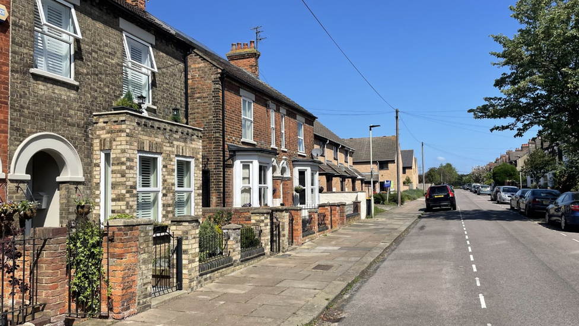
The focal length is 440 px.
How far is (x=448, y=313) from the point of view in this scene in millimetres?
6637

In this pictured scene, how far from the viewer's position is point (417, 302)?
735 centimetres

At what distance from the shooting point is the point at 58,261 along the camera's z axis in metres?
5.60

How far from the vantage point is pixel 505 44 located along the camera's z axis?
22.6m

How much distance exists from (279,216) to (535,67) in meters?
16.7

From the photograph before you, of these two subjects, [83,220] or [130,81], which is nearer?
[83,220]

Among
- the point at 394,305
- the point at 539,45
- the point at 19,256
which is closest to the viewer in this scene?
the point at 19,256

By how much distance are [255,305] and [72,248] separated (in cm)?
289

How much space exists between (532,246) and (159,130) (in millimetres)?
11357

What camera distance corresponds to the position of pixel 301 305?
7.05 meters

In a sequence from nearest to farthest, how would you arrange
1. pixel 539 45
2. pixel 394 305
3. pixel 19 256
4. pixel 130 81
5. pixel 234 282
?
pixel 19 256 → pixel 394 305 → pixel 234 282 → pixel 130 81 → pixel 539 45

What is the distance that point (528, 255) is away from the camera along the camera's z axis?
38.0 ft

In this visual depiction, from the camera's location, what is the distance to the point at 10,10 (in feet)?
27.1

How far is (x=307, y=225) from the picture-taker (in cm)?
1577

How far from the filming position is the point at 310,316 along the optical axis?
6422 mm

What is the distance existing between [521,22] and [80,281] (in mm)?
23735

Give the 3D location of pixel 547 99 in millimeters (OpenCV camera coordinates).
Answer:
(12858, -3166, 21703)

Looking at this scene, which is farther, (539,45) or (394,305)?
(539,45)

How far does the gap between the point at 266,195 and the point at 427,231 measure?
278 inches

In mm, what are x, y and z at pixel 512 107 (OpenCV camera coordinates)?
(11400, -2854, 22266)

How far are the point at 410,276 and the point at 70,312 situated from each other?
6.70 m

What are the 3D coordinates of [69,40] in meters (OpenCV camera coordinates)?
(-4.88, -2.71, 9.66)

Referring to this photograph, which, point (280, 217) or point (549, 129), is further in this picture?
point (549, 129)
